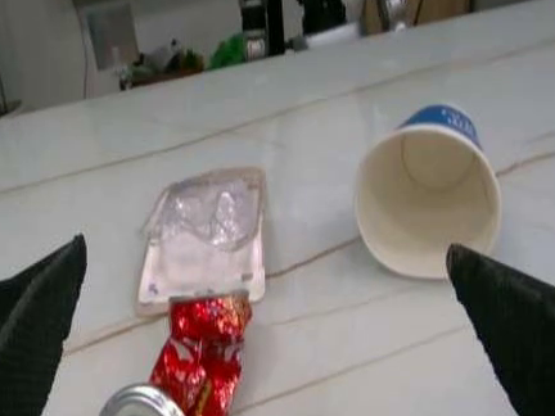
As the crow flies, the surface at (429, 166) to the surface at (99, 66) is 1.77 m.
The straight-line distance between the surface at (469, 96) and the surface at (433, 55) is 0.16 m.
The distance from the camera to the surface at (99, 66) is 1.75 m.
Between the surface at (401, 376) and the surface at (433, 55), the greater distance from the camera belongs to the surface at (433, 55).
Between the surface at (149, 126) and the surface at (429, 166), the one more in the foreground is the surface at (429, 166).
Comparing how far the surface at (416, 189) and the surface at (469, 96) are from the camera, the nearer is the surface at (416, 189).
